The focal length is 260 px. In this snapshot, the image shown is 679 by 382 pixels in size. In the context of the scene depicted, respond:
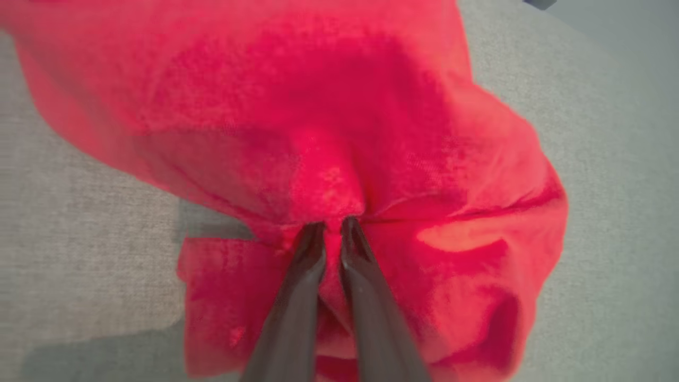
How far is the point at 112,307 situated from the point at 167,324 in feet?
0.067

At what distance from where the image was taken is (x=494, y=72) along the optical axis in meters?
0.179

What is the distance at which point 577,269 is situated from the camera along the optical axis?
0.193 meters

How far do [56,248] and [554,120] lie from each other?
301 mm

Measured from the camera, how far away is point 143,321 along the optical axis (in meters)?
0.096

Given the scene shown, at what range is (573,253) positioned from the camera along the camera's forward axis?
193 millimetres

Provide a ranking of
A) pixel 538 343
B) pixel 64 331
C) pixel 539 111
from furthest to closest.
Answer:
pixel 539 111 > pixel 538 343 > pixel 64 331

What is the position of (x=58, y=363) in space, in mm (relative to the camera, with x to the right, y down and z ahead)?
(-99, 57, 84)

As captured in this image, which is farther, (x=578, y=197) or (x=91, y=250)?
(x=578, y=197)

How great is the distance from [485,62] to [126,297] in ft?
0.783

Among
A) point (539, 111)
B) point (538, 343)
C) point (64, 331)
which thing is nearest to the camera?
point (64, 331)

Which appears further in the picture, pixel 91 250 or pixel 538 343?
pixel 538 343

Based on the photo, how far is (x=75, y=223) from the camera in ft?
0.294

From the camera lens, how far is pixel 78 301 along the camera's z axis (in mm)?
89

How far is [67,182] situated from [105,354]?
6.4 centimetres

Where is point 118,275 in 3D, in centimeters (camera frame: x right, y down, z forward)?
(-8.3, 2.7, 9.4)

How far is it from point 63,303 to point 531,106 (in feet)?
0.931

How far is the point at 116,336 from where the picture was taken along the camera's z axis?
0.092m

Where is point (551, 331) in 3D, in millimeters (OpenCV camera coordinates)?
(150, 92, 178)

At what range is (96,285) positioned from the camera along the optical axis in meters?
0.091

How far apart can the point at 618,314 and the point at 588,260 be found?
74 millimetres

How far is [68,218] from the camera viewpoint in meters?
0.089

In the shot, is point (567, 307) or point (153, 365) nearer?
point (153, 365)
